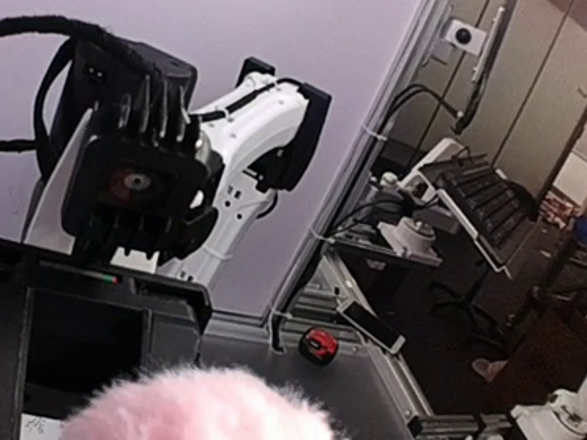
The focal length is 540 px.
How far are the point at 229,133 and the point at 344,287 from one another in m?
0.817

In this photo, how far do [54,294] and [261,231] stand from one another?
676mm

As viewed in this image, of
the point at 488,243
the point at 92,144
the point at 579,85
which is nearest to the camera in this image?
the point at 92,144

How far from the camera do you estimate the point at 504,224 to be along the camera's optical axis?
0.752 meters

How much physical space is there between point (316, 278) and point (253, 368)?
38.0cm

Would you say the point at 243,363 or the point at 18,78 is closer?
the point at 18,78

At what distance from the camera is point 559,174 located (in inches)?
165.10

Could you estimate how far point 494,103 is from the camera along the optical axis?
3.648 meters

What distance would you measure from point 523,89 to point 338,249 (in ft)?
9.786

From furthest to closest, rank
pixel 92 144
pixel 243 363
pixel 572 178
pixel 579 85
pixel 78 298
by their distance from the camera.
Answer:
1. pixel 572 178
2. pixel 579 85
3. pixel 243 363
4. pixel 78 298
5. pixel 92 144

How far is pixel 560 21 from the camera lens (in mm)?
3476

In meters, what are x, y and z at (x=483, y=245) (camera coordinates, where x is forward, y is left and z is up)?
(0.673, -0.248, -0.033)

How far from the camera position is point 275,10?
0.655 metres

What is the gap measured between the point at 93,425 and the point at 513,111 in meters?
4.100

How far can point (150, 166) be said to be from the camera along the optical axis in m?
0.142

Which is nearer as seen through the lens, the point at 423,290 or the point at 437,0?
the point at 437,0

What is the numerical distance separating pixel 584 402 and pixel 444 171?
0.575 meters

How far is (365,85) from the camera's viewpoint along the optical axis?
747 mm

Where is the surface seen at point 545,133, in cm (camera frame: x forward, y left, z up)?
(389.1, -198.6, 65.5)

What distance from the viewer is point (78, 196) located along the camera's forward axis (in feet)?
0.490

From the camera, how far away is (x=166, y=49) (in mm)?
640

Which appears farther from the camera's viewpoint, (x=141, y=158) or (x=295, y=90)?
(x=295, y=90)

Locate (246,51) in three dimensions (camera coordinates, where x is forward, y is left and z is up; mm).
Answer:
(673, 57, 219)
